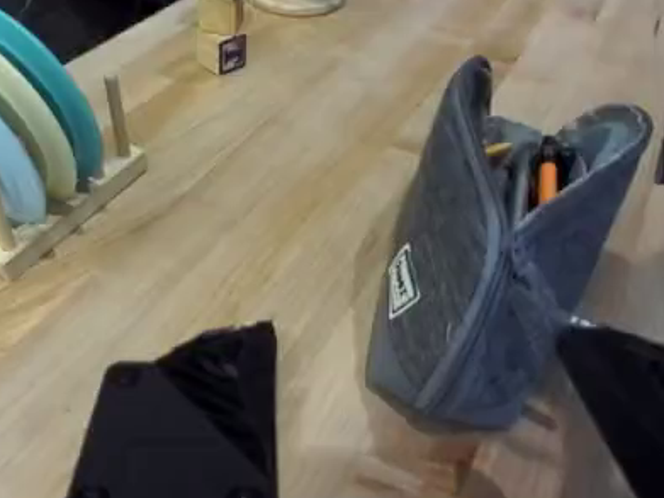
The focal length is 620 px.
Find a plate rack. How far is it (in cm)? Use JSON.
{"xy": [22, 254], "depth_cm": 34.9}
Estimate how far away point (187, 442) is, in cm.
11.7
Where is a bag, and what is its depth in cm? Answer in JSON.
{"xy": [506, 271], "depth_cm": 25.9}
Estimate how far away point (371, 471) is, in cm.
28.6
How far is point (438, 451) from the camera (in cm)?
29.5
